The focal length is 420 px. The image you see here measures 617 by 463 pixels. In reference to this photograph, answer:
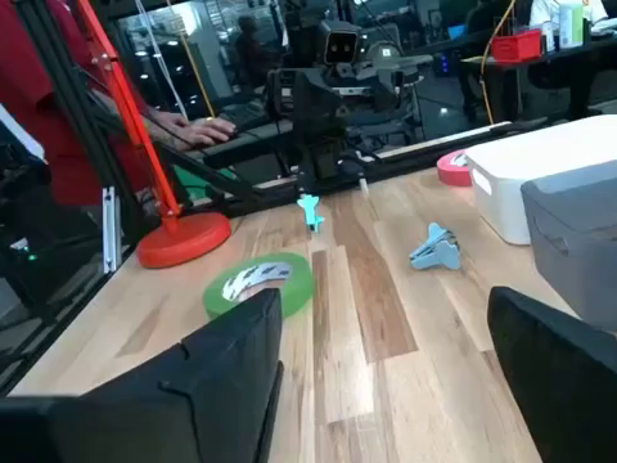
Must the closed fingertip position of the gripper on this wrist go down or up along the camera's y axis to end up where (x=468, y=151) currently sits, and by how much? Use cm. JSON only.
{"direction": "up", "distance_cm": 11.8}

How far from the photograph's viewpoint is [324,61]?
56.2 cm

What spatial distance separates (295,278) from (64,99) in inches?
19.68

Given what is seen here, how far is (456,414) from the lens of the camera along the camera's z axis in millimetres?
270

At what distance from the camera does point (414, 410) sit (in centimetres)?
28.4

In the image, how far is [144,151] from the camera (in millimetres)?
641

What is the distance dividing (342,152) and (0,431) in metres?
0.74

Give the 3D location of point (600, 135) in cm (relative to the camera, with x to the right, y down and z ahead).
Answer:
(36.6, -12.0, 48.5)

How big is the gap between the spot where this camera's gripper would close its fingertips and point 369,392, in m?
0.23

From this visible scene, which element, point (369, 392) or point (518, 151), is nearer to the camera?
point (369, 392)

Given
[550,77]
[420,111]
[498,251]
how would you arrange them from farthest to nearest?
[420,111], [550,77], [498,251]

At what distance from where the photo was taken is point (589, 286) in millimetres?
285

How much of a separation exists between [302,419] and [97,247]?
2.225 ft

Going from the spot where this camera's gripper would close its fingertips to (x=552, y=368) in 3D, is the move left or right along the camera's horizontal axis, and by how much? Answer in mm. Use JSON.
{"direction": "right", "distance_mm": 24}

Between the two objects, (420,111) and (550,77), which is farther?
(420,111)

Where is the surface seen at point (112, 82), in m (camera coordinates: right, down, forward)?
(-0.268, -0.205, 0.605)

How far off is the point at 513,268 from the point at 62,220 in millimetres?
826

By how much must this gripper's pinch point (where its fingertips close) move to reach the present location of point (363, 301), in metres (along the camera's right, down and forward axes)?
(0.034, 0.052, 0.314)

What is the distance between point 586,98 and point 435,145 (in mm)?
2685

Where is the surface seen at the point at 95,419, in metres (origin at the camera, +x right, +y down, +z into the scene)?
(-0.020, 0.018, 0.042)

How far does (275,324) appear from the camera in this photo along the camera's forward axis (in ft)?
0.33

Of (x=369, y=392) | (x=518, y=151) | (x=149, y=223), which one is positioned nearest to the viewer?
(x=369, y=392)

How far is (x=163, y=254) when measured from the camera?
25.54 inches

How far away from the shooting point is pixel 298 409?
0.32 meters

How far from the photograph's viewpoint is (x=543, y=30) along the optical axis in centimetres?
214.9

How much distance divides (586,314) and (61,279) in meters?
0.88
